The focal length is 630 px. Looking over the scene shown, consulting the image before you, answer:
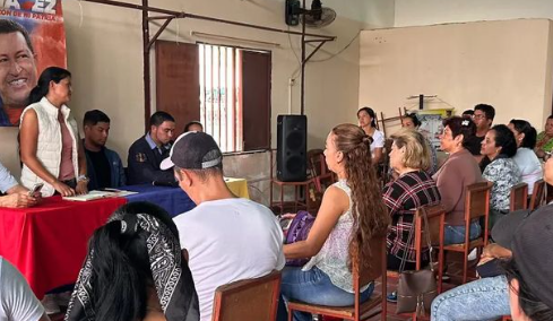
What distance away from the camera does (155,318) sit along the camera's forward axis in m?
1.20

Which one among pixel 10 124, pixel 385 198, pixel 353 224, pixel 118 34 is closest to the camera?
pixel 353 224

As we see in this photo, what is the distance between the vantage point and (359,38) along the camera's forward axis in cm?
953

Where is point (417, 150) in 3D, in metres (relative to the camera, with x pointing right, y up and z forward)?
(0.78, 0.05, 3.50)

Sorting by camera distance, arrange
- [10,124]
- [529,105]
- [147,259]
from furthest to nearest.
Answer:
[529,105] → [10,124] → [147,259]

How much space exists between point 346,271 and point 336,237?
0.15 m

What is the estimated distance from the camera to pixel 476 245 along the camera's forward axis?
13.2 feet

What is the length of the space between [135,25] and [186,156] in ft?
12.8

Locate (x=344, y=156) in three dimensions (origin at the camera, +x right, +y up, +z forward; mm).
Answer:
(294, 16, 2742)

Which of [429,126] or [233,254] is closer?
[233,254]

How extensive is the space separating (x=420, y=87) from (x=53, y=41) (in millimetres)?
5782

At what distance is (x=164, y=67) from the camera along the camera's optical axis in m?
6.15

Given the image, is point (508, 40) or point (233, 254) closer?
point (233, 254)

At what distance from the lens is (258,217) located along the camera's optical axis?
218 cm

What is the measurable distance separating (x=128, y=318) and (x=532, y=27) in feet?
27.2

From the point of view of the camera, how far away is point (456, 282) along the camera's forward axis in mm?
4576

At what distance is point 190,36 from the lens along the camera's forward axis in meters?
6.46

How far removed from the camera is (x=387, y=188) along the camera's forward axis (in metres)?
3.42

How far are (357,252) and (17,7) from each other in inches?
133

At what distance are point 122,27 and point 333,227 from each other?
12.2ft

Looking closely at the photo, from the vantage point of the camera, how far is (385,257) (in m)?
2.78

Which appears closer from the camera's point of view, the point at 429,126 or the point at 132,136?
the point at 132,136

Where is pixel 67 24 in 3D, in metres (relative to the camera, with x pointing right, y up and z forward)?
(-1.71, 1.11, 5.21)
